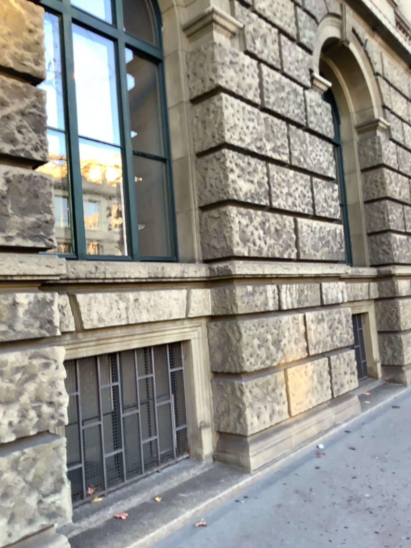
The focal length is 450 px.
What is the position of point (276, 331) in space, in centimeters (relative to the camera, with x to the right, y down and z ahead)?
(68, 61, 430)

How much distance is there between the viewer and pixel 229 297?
13.4 ft

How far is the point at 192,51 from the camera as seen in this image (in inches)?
166

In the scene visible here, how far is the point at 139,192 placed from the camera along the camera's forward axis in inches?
192

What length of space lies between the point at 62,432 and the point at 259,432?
2.07 meters

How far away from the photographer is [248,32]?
4.48 metres

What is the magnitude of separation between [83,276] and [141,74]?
101 inches

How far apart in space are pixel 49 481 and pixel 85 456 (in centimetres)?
77

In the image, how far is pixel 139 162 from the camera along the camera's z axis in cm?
484

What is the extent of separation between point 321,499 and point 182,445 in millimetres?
1268

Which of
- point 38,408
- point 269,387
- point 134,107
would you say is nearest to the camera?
point 38,408

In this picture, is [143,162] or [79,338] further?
[143,162]

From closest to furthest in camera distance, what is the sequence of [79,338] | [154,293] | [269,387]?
[79,338], [154,293], [269,387]

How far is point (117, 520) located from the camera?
3.00 meters

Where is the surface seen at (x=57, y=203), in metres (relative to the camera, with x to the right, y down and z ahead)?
(-0.88, -0.39, 2.69)

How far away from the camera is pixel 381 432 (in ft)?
14.9

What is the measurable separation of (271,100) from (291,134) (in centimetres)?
43

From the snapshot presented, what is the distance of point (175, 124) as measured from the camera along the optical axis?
426 cm

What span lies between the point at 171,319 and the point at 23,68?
6.88 ft

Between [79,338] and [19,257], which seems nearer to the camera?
[19,257]

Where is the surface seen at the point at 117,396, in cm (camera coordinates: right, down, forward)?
(-67, 98, 346)

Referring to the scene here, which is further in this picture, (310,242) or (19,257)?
(310,242)

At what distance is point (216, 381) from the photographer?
399cm
